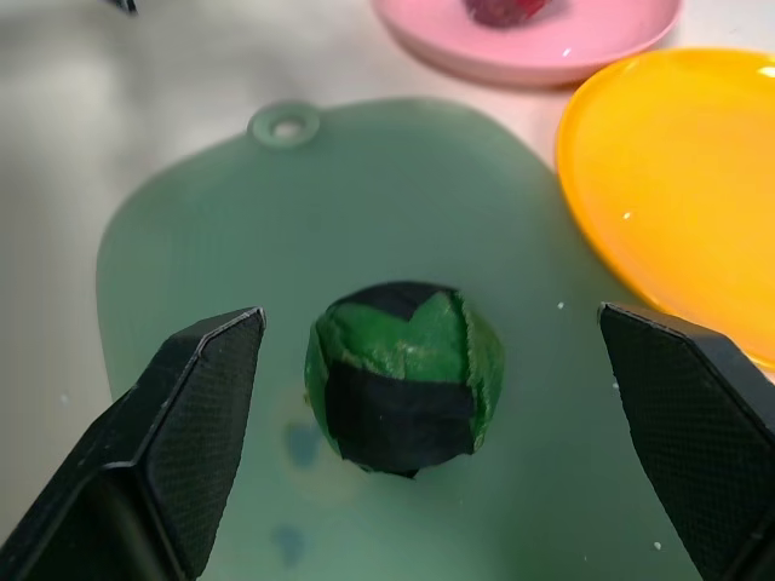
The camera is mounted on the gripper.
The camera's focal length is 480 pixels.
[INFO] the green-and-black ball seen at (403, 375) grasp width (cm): 6.0
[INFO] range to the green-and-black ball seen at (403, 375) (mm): 128
